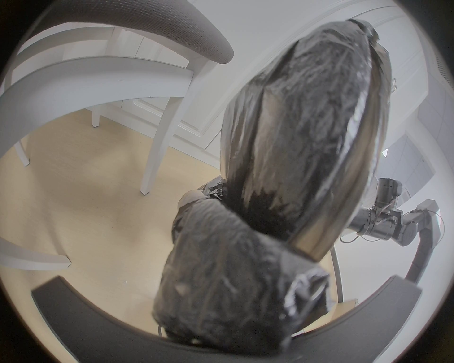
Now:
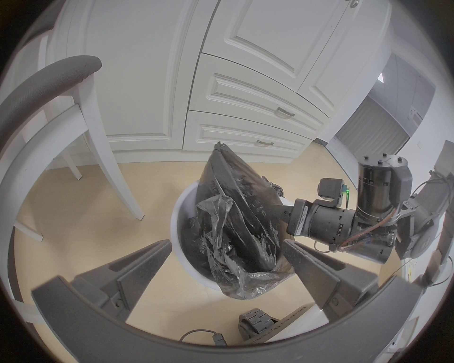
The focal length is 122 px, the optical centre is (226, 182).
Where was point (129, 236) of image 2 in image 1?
[127, 205]
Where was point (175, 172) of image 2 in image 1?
[188, 166]
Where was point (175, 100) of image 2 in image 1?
[224, 109]
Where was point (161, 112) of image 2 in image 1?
[208, 112]
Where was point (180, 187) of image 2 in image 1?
[189, 181]
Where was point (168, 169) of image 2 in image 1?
[183, 161]
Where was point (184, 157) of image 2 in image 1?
[201, 157]
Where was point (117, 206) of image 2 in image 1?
[125, 172]
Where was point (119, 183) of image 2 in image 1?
[160, 153]
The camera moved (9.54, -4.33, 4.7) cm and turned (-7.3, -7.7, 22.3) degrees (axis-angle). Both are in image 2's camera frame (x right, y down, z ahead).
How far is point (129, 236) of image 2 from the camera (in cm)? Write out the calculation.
In image 1: (127, 205)
Lens distortion: too large to triangulate
Depth: about 31.3 cm
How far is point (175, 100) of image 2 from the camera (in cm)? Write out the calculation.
In image 1: (224, 109)
Lens distortion: too large to triangulate
Depth: about 32.2 cm
